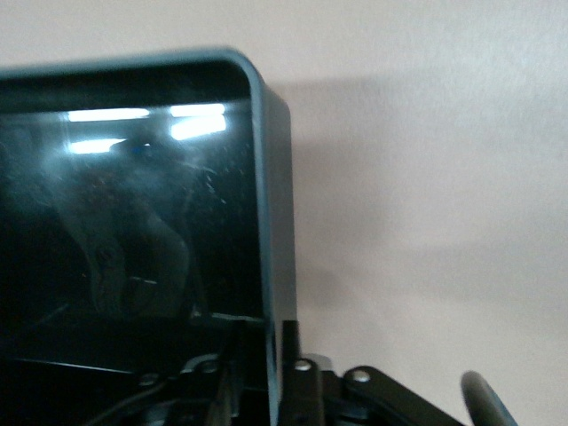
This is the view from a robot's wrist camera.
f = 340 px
(1) Distance, the spot at (136, 74) to the wall @ (312, 177)? [cm] Reply in plain English.
Solution: The 3D distance between the spot at (136, 74) and the wall @ (312, 177) comes to 12.2 centimetres.
(2) Is the spot at (267, 275) farther from the camera than the spot at (96, 381), or is it the other way around? Reply in plain English.
Solution: Of the spot at (267, 275) and the spot at (96, 381), the more remote from the camera is the spot at (96, 381).
(3) Give the depth of the wall @ (312, 177) relative to the camera. [cm] Reply in plain English.
Solution: The distance between the camera and the wall @ (312, 177) comes out to 22.5 centimetres.
(4) Which one is less deep in the scene, the spot at (157, 59) or the spot at (221, 201)? Reply in plain English.
Solution: In the comparison between the spot at (157, 59) and the spot at (221, 201), the closer to the camera is the spot at (157, 59).
(5) Distance from camera to the spot at (363, 320) minus distance to the spot at (136, 74): what is it? [cm] Reply in plain English.
Solution: With the spot at (136, 74) set to zero depth, the spot at (363, 320) sits at 10.8 centimetres.
(6) Is distance camera to the spot at (437, 125) smaller than 50 centimetres? (yes/no)
Solution: yes
